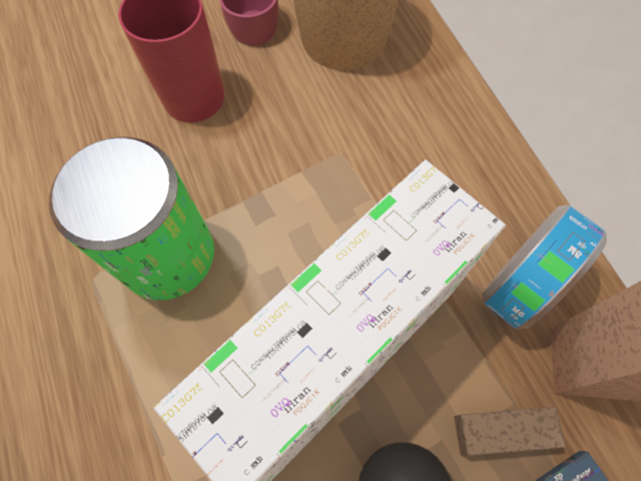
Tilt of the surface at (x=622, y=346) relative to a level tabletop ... 90°
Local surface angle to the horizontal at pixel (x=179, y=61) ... 90°
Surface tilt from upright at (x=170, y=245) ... 0°
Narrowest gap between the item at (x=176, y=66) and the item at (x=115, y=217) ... 8.4 centimetres
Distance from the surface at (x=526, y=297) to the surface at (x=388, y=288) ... 11.4 centimetres
